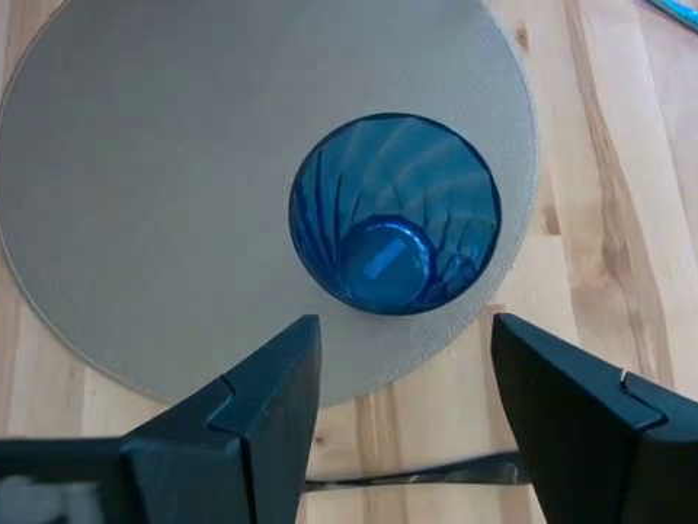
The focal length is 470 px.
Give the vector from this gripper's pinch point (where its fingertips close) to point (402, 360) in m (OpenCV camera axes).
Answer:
(0.017, 0.043, 0.183)

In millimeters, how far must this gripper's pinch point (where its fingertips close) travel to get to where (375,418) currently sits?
192

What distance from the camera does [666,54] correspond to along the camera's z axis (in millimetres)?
336

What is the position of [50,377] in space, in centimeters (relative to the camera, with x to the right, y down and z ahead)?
(-18.3, 7.1, 29.8)

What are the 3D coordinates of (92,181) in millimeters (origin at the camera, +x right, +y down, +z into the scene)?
(-173, -55, 326)

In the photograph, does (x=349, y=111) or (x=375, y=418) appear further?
(x=349, y=111)

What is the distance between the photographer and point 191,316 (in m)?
0.302

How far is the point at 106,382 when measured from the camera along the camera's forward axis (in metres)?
0.296

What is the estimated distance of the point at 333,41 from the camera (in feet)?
1.138

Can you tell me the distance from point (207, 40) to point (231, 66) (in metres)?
0.030

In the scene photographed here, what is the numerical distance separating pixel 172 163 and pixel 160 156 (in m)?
0.010

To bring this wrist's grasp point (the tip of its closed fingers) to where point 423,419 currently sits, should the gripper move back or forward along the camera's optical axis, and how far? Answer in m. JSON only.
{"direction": "forward", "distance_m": 0.175}

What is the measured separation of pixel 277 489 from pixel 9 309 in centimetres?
31.3

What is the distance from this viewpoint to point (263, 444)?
0.064 m

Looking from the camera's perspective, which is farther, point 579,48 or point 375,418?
point 579,48

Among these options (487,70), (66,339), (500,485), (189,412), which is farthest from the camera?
(487,70)

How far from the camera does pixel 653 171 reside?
31.5 cm

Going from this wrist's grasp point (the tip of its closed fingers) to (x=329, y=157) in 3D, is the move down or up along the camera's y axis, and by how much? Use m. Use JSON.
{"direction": "up", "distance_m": 0.064}

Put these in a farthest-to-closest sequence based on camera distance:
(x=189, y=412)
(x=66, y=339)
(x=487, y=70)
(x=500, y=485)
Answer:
(x=487, y=70) > (x=66, y=339) > (x=500, y=485) > (x=189, y=412)

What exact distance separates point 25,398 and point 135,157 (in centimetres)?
16.5

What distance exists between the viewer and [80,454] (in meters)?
0.035

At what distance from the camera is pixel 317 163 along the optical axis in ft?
0.676

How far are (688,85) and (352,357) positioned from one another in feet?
1.022

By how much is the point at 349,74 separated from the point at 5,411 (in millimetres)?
310

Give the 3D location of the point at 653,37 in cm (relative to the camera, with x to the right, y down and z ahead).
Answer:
(22.9, -16.9, 34.0)

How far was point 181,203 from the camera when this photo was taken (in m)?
0.320
